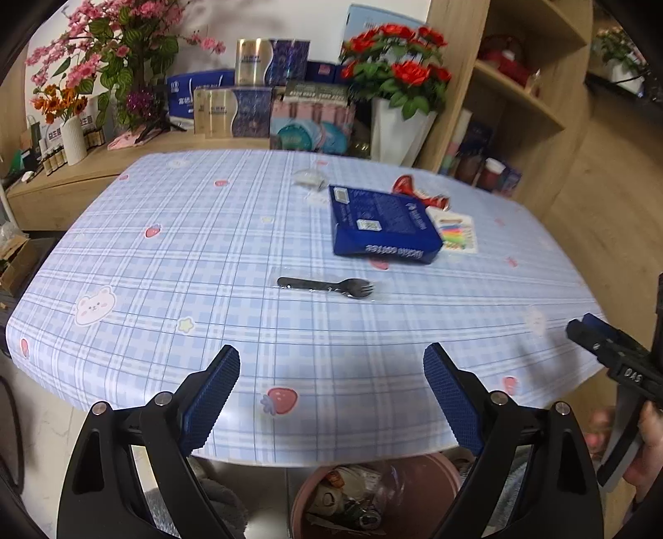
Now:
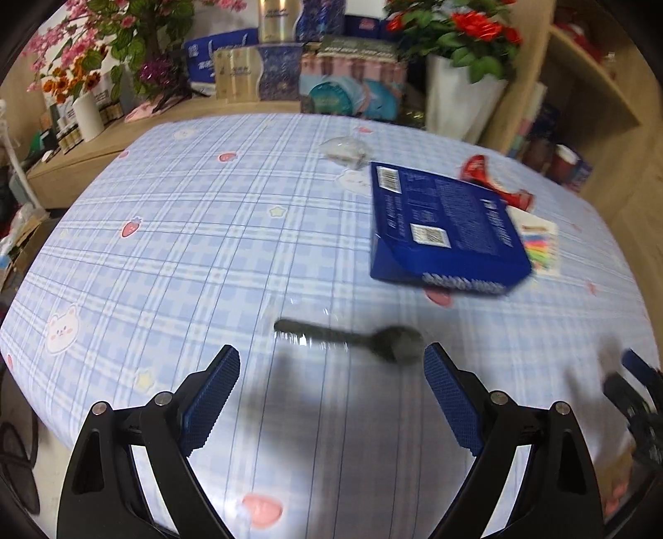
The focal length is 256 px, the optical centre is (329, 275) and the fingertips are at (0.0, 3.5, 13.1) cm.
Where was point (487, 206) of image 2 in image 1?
[410, 207]
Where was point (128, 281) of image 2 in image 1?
[160, 265]
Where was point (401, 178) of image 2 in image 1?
[349, 194]
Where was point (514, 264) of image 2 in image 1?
[427, 239]
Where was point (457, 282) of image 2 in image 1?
[388, 249]
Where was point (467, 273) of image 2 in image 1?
[394, 245]
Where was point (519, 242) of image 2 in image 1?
[432, 226]
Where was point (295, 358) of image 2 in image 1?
[293, 299]
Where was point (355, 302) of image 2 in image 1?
[325, 268]
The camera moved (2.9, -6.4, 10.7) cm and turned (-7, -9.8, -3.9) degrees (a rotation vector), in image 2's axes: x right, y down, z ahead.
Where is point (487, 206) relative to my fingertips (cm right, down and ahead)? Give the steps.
Match in image 1: (410, 207)
Lens distortion: too large to triangulate
Depth by eye ≈ 21.2 cm
Right of the camera ≈ 15.6 cm
Down from the camera ≈ -6.8 cm
Offset = (right, down, depth) - fingertips = (15.6, -6.8, 21.2) - (0.0, 3.5, 13.1) = (15.6, -10.3, 8.1) cm
Between the fingers? no
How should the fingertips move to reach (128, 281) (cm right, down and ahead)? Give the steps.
Match in image 1: (160, 265)
Lens distortion: too large to triangulate
Depth by eye ≈ 18.1 cm
Right of the camera ≈ -18.5 cm
Down from the camera ≈ 0.5 cm
Offset = (right, down, depth) - fingertips = (-18.5, 0.5, 18.1) - (0.0, 3.5, 13.1) = (-18.5, -3.0, 5.0) cm
Between the fingers? no
